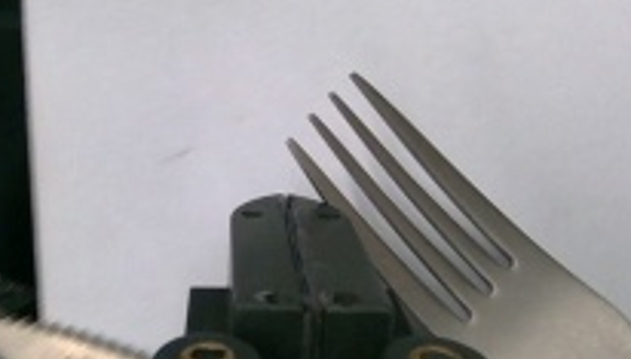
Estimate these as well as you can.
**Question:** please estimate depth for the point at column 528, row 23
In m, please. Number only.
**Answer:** 0.144

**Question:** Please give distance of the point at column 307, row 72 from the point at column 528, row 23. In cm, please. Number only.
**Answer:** 4.6

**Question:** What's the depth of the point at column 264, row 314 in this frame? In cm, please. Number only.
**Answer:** 7.2

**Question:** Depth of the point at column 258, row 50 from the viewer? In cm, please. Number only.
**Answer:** 14.5

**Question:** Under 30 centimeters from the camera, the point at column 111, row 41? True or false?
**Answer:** true

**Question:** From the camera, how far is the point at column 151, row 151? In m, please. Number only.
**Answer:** 0.134

